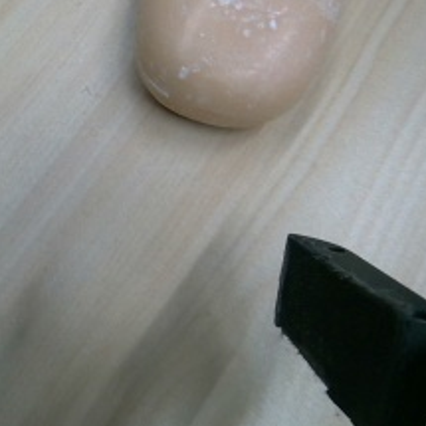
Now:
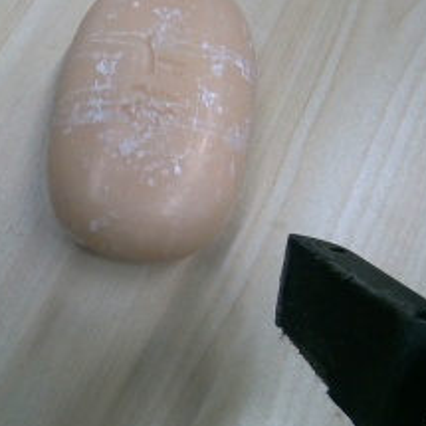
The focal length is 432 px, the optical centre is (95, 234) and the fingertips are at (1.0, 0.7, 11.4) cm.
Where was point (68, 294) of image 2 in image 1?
[137, 154]
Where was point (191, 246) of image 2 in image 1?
[275, 104]
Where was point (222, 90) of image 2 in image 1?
out of view
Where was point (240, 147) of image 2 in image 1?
[331, 19]
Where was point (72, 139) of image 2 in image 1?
out of view
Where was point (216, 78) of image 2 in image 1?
out of view
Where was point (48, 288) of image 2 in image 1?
[119, 145]
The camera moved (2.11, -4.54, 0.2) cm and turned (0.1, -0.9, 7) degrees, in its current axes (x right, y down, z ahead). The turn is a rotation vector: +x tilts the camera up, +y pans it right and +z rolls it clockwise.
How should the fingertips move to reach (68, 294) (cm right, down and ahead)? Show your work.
In image 1: (137, 154)
Lens distortion: small
With the camera's turn undone = (137, 154) rotated by (-0.1, 0.9, -7) degrees = (134, 150)
Shift in y = 150 - 294 = -144 px
Pixels from centre = 150 - 234 = -84 px
Depth = (focal length · move down - pixels from centre · move ahead) / shift = (432 · (-4.54) - (-84) · 0.2) / (-144) = (-1961.28 - (-16.8)) / (-144) = -1944.48 / (-144) = 13.5 cm
Right of the camera = (x - centre x) · depth / focal length = (68 - 95) · 13.5 / 432 = -0.8 cm
Down from the camera = (y - centre y) · depth / focal length = (294 - 234) · 13.5 / 432 = 1.9 cm
Offset = (right, down, depth) - fingertips = (-0.8, 1.9, 13.5) - (1.0, 0.7, 11.4) = (-1.8, 1.2, 2.1) cm
Would closing now pinch that exact spot? no
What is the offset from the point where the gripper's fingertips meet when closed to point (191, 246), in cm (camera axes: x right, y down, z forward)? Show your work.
In image 1: (275, 104)
Lens distortion: small
With the camera's turn undone = (275, 104) rotated by (-0.1, 0.9, -7) degrees = (266, 82)
Shift in y = 82 - 246 = -164 px
Pixels from centre = 82 - 234 = -152 px
Depth = (focal length · move down - pixels from centre · move ahead) / shift = (432 · (-4.54) - (-152) · 0.2) / (-164) = (-1961.28 - (-30.4)) / (-164) = -1930.88 / (-164) = 11.8 cm
Right of the camera = (x - centre x) · depth / focal length = (191 - 95) · 11.8 / 432 = 2.6 cm
Down from the camera = (y - centre y) · depth / focal length = (246 - 234) · 11.8 / 432 = 0.3 cm
Offset = (right, down, depth) - fingertips = (2.6, 0.3, 11.8) - (1.0, 0.7, 11.4) = (1.6, -0.4, 0.4) cm
Would closing now pinch that exact spot? maybe
